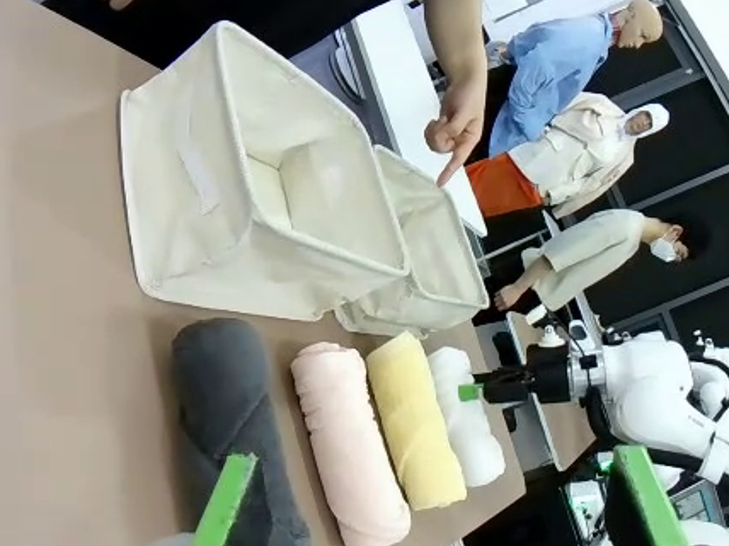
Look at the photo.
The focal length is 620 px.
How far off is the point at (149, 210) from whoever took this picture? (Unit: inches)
Around 20.2in

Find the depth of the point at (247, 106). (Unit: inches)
Around 25.0in

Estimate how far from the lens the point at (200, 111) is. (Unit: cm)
Around 50.2cm

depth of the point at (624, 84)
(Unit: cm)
Around 392.3cm

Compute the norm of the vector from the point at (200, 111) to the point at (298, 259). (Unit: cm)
Around 15.4cm

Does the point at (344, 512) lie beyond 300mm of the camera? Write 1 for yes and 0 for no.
1

